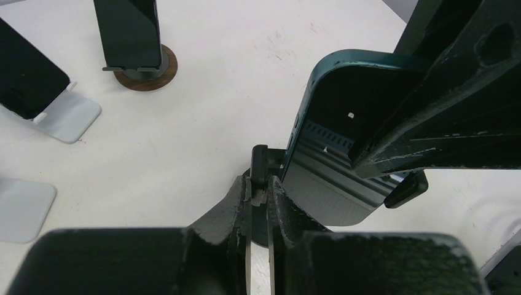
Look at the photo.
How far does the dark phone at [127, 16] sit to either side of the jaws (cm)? 16.6 cm left.
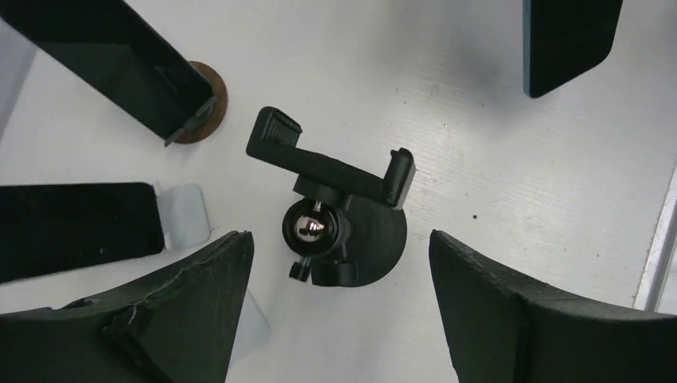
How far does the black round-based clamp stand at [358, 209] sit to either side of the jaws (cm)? 1.6 cm right.
